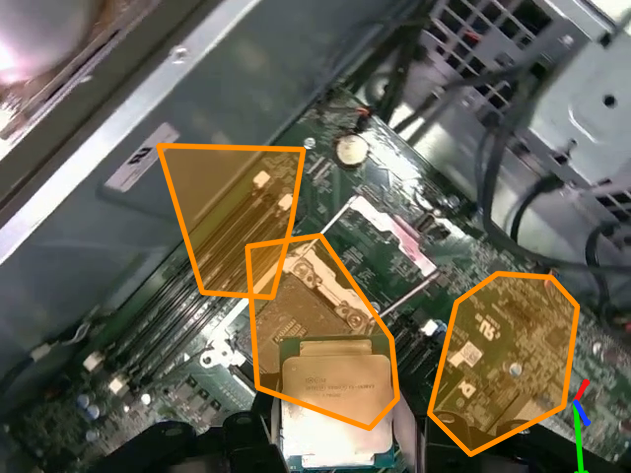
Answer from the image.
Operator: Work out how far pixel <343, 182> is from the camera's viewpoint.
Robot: ~25.4 centimeters.
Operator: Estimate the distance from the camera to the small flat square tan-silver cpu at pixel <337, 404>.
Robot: ~15.3 centimeters.
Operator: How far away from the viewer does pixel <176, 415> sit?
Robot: ~24.4 centimeters.
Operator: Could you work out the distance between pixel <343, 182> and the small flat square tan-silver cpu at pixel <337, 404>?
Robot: ~14.4 centimeters.
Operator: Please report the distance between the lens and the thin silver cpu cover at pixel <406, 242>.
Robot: ~25.3 centimeters.
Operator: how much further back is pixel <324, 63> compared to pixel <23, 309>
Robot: ~6.2 centimeters.
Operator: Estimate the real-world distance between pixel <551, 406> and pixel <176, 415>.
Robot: ~23.9 centimeters.
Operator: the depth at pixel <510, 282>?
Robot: ~25.4 centimeters.
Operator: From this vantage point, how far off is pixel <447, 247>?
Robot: ~25.4 centimeters.
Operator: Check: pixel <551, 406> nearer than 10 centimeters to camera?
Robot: No.
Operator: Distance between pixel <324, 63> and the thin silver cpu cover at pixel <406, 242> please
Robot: ~12.0 centimeters.
